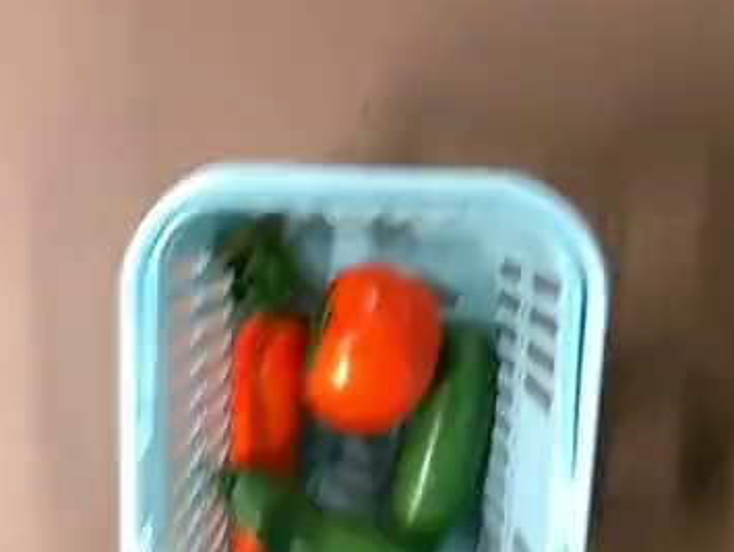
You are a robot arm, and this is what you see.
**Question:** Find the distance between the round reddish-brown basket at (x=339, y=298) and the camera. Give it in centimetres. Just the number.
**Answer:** no round reddish-brown basket in view

**Question:** Please report the distance between the lens and pixel (x=96, y=470). Give it in centimetres. Just the number.
**Answer:** 49.4

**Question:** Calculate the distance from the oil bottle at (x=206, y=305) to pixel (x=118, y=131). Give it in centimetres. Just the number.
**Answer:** no oil bottle visible

**Question:** Okay, pixel (x=414, y=253) versus pixel (x=406, y=187): which one's closer to the camera?
**Answer:** pixel (x=406, y=187)

